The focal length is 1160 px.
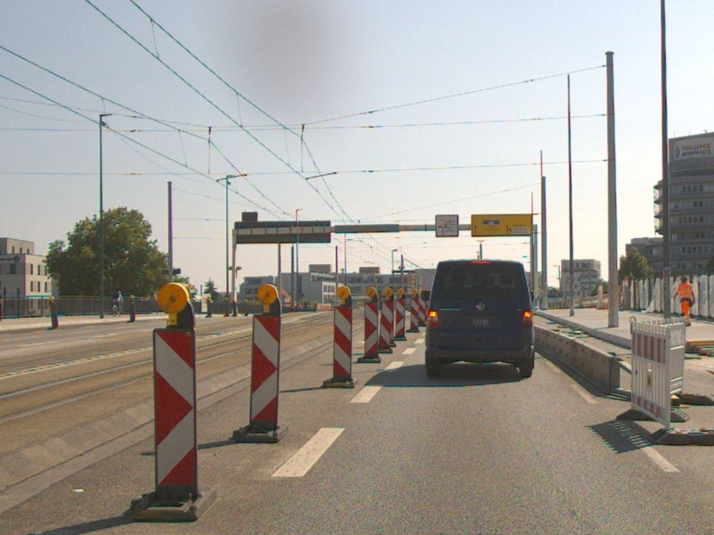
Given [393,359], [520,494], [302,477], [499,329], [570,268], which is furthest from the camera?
[570,268]

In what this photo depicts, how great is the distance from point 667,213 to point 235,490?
24.1 metres

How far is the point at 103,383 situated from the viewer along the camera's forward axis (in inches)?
679

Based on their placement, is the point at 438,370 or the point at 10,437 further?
the point at 438,370

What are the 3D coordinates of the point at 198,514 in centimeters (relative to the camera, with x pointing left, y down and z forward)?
(103, 155, 780)

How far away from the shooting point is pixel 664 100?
30865mm

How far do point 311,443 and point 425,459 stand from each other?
1.52 m

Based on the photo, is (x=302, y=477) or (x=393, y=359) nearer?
(x=302, y=477)

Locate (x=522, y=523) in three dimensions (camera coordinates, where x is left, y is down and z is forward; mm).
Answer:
(-1071, 1587, 7468)

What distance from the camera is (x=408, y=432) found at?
1219 cm

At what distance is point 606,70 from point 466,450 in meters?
33.3

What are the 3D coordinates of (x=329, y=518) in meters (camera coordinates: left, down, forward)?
(0.18, 1.59, 7.74)

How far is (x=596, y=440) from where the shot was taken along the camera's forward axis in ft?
37.8

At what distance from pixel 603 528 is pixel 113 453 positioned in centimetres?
515

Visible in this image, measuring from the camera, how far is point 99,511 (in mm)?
8058

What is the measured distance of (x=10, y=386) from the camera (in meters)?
16.9

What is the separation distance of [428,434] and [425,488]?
3.37 metres

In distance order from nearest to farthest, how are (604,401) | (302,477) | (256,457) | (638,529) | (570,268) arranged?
(638,529) < (302,477) < (256,457) < (604,401) < (570,268)

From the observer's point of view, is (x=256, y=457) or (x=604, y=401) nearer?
(x=256, y=457)

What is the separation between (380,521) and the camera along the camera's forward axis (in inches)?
301

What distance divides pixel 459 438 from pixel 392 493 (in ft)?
10.4

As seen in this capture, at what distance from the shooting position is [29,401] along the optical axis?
1447cm

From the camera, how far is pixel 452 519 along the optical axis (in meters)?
7.60
